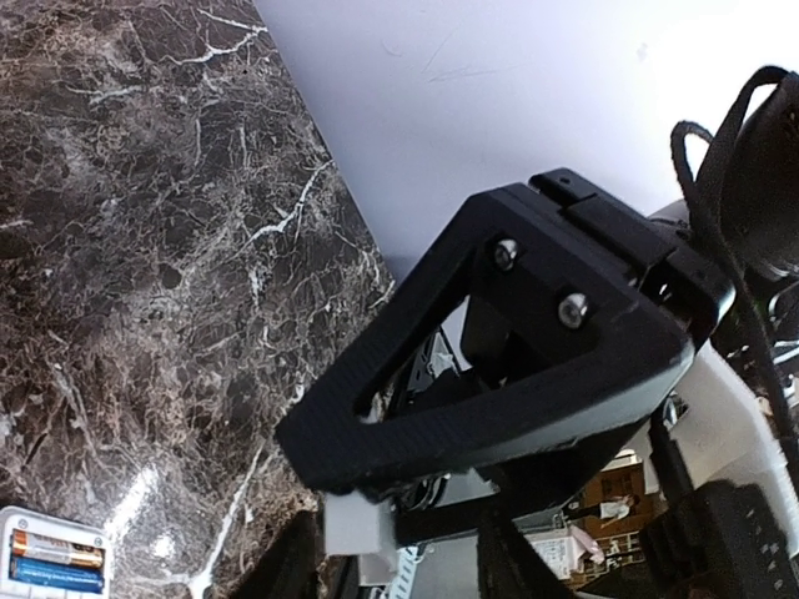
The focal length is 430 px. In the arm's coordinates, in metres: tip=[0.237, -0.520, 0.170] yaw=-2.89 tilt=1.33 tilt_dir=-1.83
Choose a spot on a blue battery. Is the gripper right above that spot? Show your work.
Blue battery: at (70, 574)
Going straight down, the gripper lands at: (99, 506)
Gap right in the picture: about -0.016 m
Gap up in the picture: about -0.034 m
Picture right, in the arm's axes = (cos(yaw), sin(yaw)) = (cos(-2.89), sin(-2.89)) = (-0.969, -0.249)
Picture up, in the arm's axes = (-sin(yaw), cos(yaw)) = (0.249, -0.969)
Move = gap right * picture right + gap up * picture up = -0.016 * (-0.969, -0.249) + (-0.034) * (0.249, -0.969) = (0.007, 0.037) m
Target = tip + move = (0.237, -0.520) + (0.007, 0.037) = (0.244, -0.483) m
Distance to move = sqrt(0.007^2 + 0.037^2) = 0.038 m
Lined up (within 0.02 m)? 0.038 >= 0.02, so no
